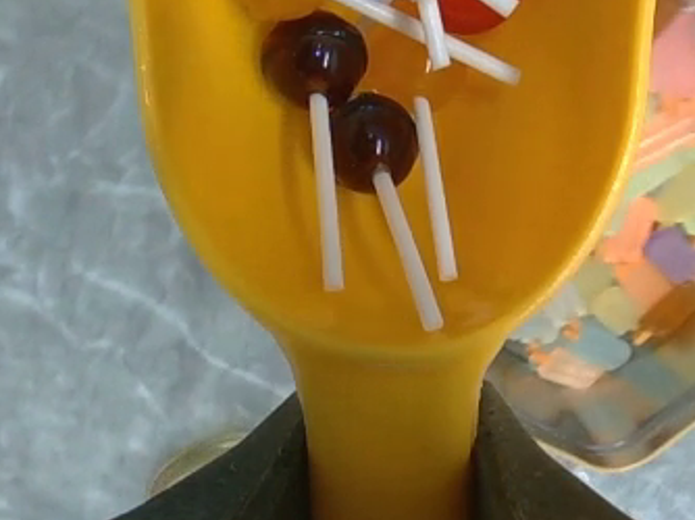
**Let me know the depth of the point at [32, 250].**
276 mm

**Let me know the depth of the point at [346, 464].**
106 mm

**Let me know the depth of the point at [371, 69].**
115 mm

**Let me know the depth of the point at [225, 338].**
309 mm

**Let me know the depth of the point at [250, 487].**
93 mm

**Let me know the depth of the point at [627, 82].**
96 mm

